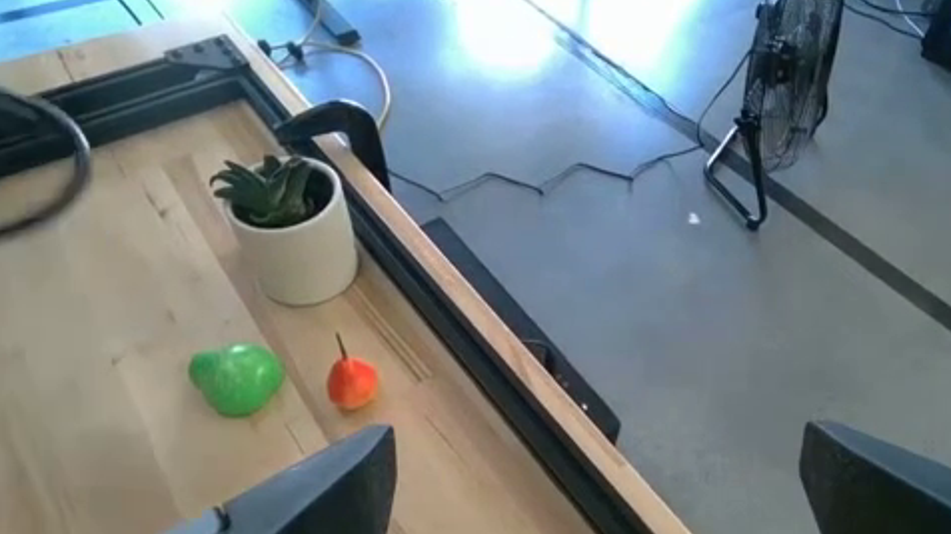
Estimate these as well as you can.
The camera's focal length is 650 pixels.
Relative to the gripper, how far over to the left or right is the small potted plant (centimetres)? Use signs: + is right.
-18.4
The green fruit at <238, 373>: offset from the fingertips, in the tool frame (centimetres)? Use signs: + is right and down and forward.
[-20.5, 10.8, 27.2]
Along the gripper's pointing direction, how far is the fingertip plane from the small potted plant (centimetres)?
32.6
